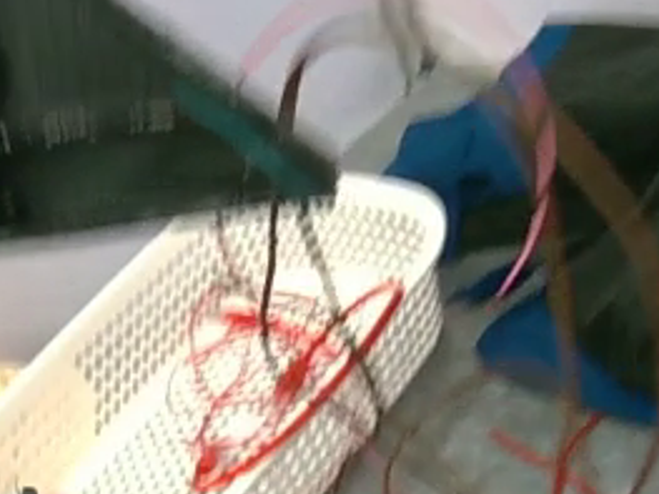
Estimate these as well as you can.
Q: Find the depth of the white basket near (x=221, y=425).
A: Looks like 676 mm.
Q: Please tell me the depth of pixel (x=181, y=18) as seen from the camera.
A: 880 mm.
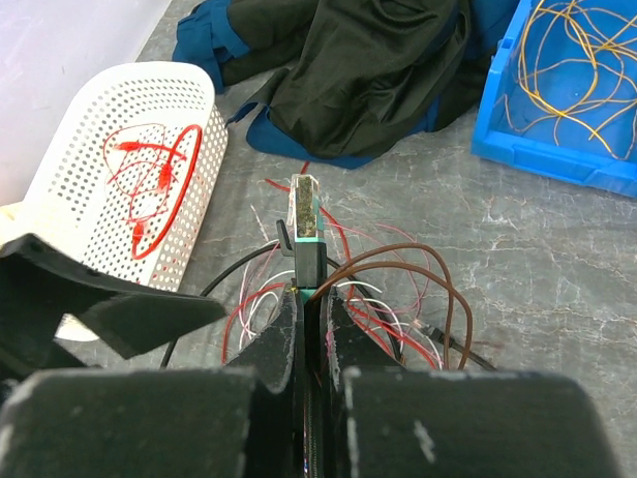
Q: Find the depth of the small connector near (x=305, y=221).
A: Looks like 136 mm.
Q: Please tell me the depth of pixel (x=419, y=338) as seen from the camera.
A: 401 mm.
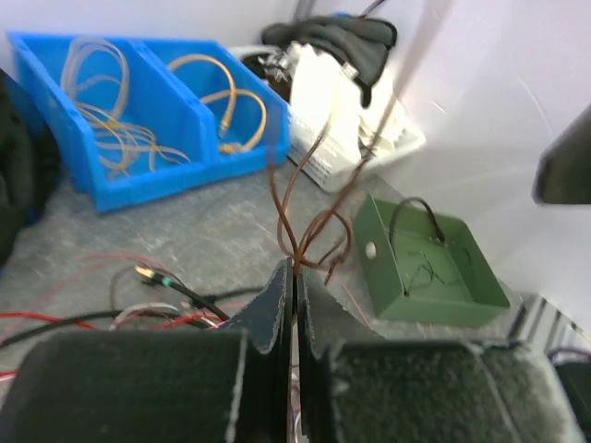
Q: Find the depth of pixel (x=411, y=129).
A: Looks like 711 mm.
Q: Please tell me the depth of the green box near (x=429, y=263) as seen from the camera.
A: 605 mm.
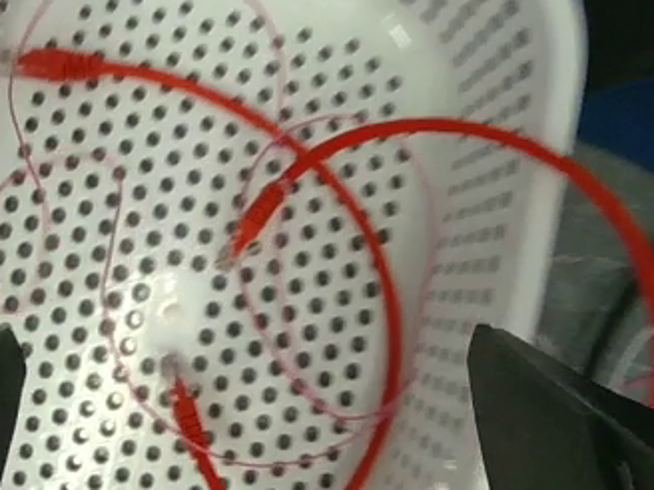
Q: Find the depth of pixel (x=164, y=220).
A: Looks like 331 mm.
Q: Please tell me the depth of pixel (x=431, y=108) as seen from the camera.
A: 342 mm.
